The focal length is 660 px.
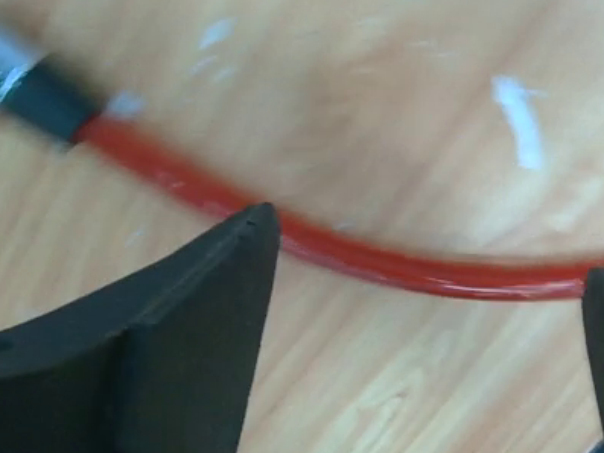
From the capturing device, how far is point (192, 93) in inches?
9.21

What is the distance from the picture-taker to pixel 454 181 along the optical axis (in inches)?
9.01

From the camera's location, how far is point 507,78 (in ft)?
0.699

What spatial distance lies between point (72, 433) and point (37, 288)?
0.685 ft

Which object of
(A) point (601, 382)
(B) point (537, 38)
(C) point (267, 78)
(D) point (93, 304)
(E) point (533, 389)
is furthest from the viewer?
(E) point (533, 389)

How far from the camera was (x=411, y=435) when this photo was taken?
0.269m

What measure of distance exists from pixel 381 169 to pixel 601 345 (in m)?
0.121

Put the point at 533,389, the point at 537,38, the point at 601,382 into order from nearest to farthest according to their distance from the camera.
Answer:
the point at 601,382
the point at 537,38
the point at 533,389

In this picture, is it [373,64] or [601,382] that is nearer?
[601,382]

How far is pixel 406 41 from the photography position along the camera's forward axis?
21.5 centimetres

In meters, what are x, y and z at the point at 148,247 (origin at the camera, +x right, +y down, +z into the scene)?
(-0.055, 0.007, 0.257)

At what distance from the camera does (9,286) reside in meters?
0.272

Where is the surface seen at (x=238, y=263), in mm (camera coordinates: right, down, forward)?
(-11, 7, 131)

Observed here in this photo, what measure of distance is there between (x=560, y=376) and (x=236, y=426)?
16.6cm

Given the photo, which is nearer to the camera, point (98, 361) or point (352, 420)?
point (98, 361)

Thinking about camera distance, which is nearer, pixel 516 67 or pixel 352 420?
pixel 516 67

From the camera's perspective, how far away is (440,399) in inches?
10.27

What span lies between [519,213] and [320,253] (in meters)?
0.074

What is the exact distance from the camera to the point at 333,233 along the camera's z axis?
24.3 centimetres

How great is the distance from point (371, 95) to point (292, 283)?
7.7 centimetres

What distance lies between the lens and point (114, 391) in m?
0.085

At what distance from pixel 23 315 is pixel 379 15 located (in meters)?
0.177

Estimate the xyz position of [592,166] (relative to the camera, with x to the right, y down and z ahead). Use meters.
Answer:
(0.103, -0.021, 0.218)
